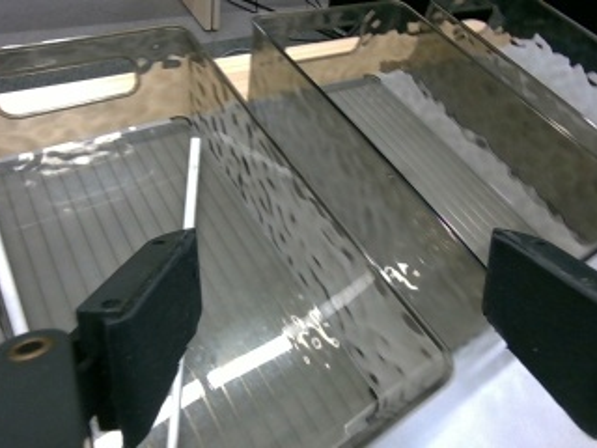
**60 cm: is the straw seen at 191,183 farther than that from the camera? Format: JSON**
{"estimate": false}

**depth of the bin seen at 62,56
Use cm. Format: JSON**
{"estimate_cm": 24.1}

**Looking at this photo, what's the depth of the surface at 301,301? Use cm. Format: JSON**
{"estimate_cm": 24.3}

**I need to know which of the surface at 34,282 and the surface at 105,70 is farther from the camera. Format: JSON**
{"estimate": "surface at 105,70"}

**Which is at a greater distance from the camera, the surface at 596,17 or the surface at 17,206? Format: JSON**
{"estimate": "surface at 596,17"}

